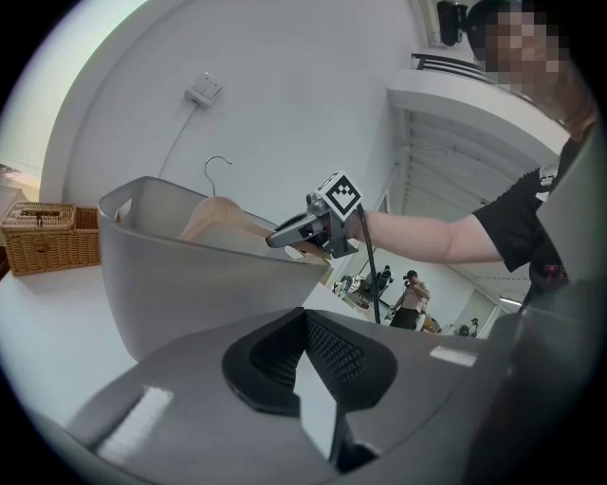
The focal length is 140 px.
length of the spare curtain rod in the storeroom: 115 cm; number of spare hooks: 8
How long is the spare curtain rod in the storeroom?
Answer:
115 cm
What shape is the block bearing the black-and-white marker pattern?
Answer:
A cube
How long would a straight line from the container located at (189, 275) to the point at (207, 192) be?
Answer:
Approx. 40.9 cm
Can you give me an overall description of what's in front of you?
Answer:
A grey plastic bin with a wooden hanger in it stands on a white surface, with a brown wicker basket to its left. On the right, a person in a black short-sleeved top is reaching toward the bin with a gripper device that carries a black-and-white marker. Further back are a white wall, a balcony with a railing, and other people in the room.
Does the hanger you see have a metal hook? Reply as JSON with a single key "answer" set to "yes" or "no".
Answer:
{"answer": "yes"}
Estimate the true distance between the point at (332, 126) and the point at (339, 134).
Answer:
Approx. 8.0 cm
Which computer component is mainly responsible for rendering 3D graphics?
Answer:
The graphics card (GPU)
